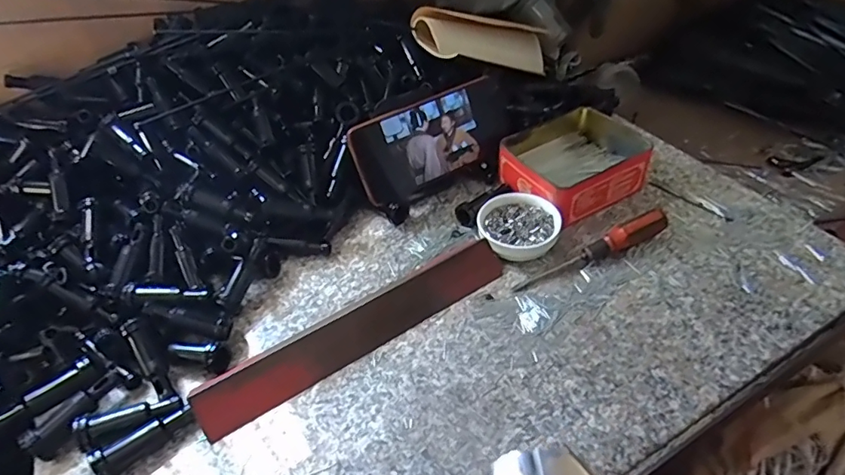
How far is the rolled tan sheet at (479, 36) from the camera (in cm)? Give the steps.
Edges: (410, 27), (542, 52)
Physical size ≈ 16.2 cm
Apparent size = √((542 − 410)² + (52 − 27)²) = 134 px
Focal length ≈ 510 px
Depth = focal length × physical size ÷ apparent size = 510 × 16.2 ÷ 134 = 61.7 cm
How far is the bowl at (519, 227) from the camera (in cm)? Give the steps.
Edges: (476, 225), (562, 225)
Physical size ≈ 7.8 cm
Apparent size = 562 − 476 = 86 px
Depth = focal length × physical size ÷ apparent size = 510 × 7.8 ÷ 86 = 46.3 cm
